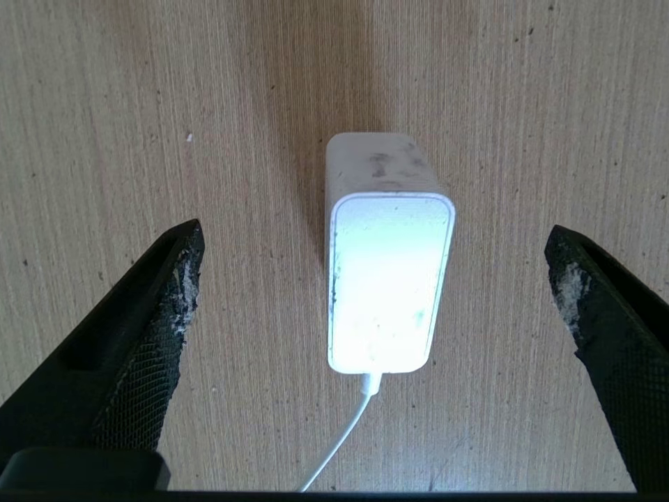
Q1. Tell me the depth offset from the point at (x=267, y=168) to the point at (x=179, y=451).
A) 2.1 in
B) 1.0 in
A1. B)

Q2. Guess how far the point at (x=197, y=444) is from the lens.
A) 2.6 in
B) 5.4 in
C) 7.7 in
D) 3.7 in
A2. C)

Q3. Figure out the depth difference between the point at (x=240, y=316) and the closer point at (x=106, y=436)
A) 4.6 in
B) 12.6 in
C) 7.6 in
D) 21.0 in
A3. A)

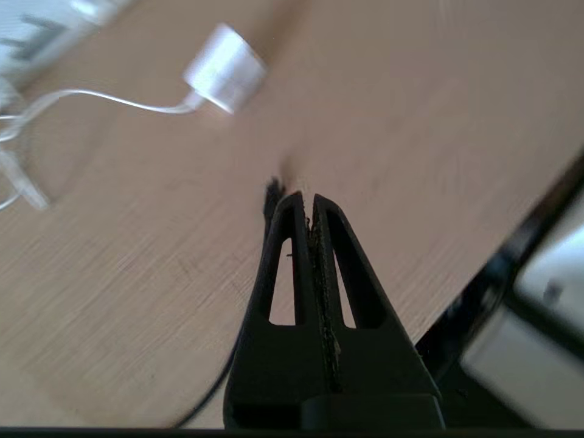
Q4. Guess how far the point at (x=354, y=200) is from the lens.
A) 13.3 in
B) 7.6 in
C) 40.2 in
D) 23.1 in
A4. A)

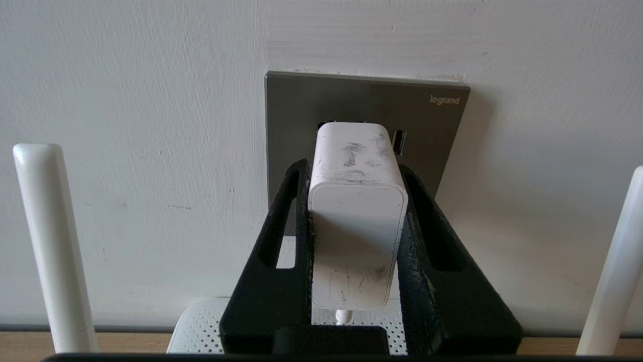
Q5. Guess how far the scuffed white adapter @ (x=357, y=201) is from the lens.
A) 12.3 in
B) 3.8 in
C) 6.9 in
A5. B)

